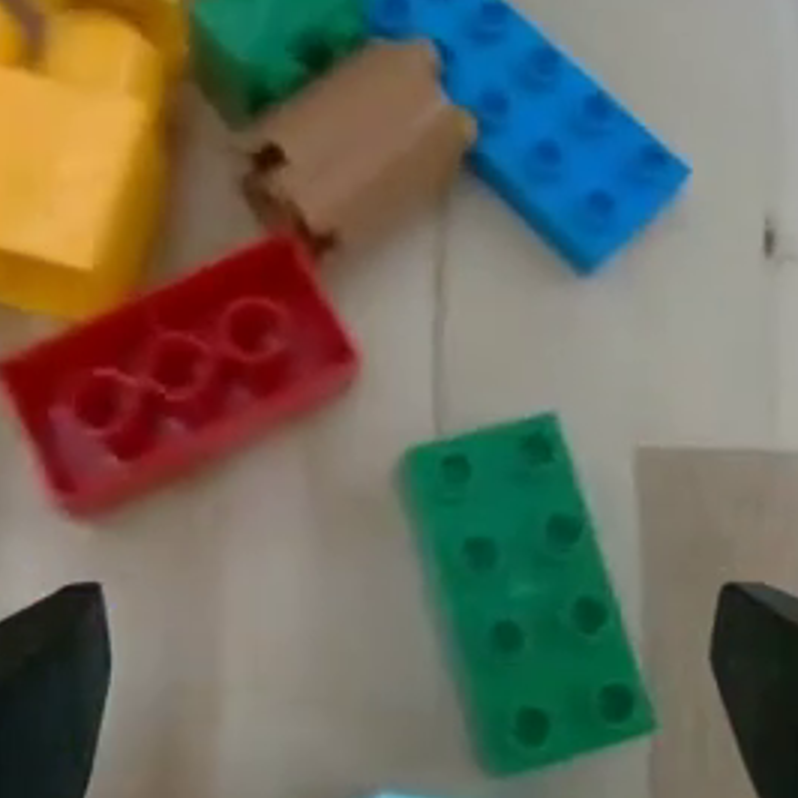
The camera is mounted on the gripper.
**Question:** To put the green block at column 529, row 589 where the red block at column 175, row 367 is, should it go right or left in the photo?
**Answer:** Left

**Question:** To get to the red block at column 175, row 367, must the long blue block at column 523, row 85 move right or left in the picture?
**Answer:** Left

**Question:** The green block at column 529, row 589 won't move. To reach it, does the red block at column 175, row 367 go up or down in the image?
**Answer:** Down

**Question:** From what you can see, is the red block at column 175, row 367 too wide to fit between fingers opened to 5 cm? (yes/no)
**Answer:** No

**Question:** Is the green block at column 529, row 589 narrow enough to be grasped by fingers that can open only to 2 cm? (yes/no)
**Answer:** No

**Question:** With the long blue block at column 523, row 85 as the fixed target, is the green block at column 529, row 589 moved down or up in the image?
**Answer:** Up

